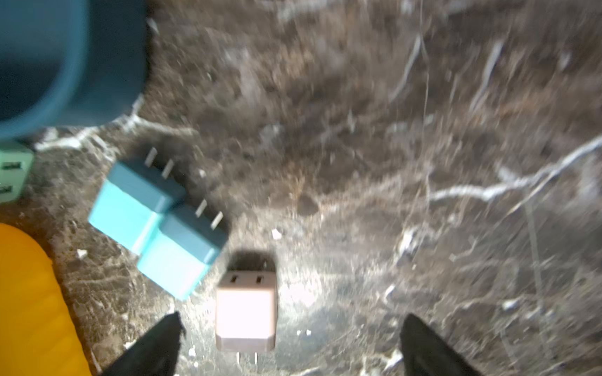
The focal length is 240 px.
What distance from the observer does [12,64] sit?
15.5 centimetres

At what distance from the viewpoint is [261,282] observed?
0.168 meters

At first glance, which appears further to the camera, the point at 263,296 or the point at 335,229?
the point at 335,229

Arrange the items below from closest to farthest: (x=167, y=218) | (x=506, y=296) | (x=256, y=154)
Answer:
(x=167, y=218), (x=256, y=154), (x=506, y=296)

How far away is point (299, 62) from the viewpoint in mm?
166

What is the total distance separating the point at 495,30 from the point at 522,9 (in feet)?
0.068

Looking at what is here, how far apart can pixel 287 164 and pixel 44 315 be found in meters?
0.197

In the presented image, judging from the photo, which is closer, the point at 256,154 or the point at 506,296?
the point at 256,154

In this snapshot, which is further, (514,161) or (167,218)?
(514,161)

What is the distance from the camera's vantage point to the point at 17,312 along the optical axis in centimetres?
14.0

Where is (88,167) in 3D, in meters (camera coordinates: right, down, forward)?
(-0.158, -0.014, 0.167)

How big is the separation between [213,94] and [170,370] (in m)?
0.150

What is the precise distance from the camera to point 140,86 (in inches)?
5.80

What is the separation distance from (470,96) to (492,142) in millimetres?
35

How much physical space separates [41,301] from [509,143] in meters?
0.350

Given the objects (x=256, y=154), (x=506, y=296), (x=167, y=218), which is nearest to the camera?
(x=167, y=218)

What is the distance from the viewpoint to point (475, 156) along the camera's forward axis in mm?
180

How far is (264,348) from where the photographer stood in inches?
6.34

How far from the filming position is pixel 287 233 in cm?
18.0

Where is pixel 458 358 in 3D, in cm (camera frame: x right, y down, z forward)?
(4.7, 4.8, 7.4)

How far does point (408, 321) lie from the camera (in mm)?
93

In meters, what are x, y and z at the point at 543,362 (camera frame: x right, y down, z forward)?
(0.194, 0.131, 0.201)

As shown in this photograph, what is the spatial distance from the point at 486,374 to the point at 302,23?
0.291m
